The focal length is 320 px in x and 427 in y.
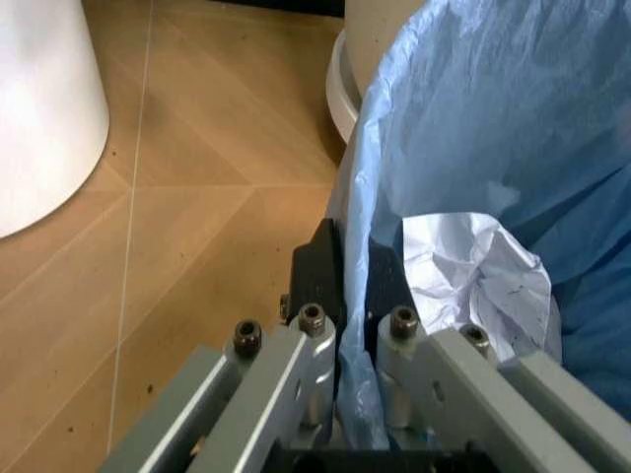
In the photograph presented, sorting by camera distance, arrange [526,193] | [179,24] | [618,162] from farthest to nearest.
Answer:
[179,24] → [526,193] → [618,162]

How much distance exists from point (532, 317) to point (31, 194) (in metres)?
0.572

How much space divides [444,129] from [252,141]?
488mm

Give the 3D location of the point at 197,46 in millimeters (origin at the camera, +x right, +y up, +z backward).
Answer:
(-253, 312, -683)

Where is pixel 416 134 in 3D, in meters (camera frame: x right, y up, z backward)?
(0.054, 0.041, -0.167)

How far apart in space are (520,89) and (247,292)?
0.404 metres

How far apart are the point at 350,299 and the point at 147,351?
0.416 m

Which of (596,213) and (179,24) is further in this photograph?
(179,24)

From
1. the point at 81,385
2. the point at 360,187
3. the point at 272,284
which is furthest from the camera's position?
the point at 272,284

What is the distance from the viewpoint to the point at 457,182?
0.196 m

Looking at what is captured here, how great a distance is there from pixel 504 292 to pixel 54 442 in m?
0.476

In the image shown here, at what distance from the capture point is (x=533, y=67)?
15.4 centimetres

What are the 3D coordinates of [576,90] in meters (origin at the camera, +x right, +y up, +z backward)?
(0.130, 0.055, -0.156)

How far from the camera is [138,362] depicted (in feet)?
1.356

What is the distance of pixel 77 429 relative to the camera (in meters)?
0.371

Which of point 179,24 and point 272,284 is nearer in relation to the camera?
point 272,284

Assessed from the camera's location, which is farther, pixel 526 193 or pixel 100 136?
pixel 100 136

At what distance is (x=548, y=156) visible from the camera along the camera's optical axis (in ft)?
0.580

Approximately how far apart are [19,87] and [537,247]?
0.516 m

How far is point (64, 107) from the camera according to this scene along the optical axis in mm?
414

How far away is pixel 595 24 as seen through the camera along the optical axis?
0.457 feet

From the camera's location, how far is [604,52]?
0.144 m

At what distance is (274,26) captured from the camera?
778 millimetres
